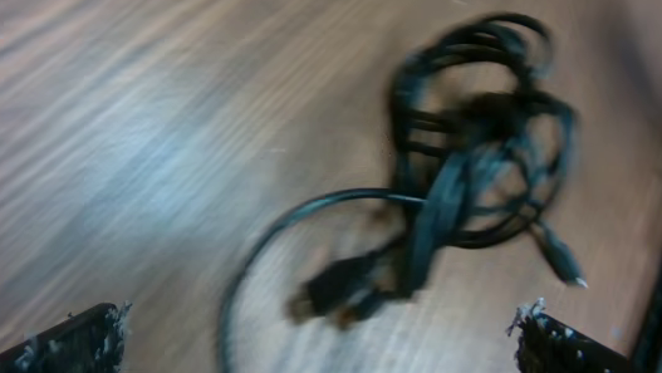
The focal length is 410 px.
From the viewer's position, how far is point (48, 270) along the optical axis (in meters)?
0.157

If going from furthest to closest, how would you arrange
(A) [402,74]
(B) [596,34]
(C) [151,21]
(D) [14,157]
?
1. (B) [596,34]
2. (A) [402,74]
3. (C) [151,21]
4. (D) [14,157]

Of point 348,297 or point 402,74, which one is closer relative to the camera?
point 348,297

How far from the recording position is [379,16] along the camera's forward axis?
0.766 feet

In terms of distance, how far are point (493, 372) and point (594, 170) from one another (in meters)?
0.155

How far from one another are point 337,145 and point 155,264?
10.3cm

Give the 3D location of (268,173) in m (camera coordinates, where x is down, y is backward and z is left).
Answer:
(-0.006, -0.195, 0.030)

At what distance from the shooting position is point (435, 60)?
0.751ft

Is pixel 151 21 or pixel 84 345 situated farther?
pixel 151 21

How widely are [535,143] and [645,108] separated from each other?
4.77 inches

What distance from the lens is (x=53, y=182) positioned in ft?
0.533

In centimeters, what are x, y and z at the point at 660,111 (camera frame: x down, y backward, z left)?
(-5.8, -31.5, -25.4)

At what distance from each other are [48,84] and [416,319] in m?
0.201

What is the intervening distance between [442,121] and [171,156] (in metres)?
0.142

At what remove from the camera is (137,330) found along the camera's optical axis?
0.165 meters

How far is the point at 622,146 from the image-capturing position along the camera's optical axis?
11.49 inches

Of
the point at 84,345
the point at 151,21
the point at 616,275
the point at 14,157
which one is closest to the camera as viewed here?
the point at 84,345

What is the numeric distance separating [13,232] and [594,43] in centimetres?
36.9

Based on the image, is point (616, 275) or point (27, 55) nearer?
point (27, 55)

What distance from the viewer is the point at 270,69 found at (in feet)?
0.670

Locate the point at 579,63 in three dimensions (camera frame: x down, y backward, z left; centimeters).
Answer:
(-8.8, -29.0, -17.7)

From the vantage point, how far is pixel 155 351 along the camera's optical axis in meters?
0.166

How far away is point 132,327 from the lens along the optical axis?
0.165 metres
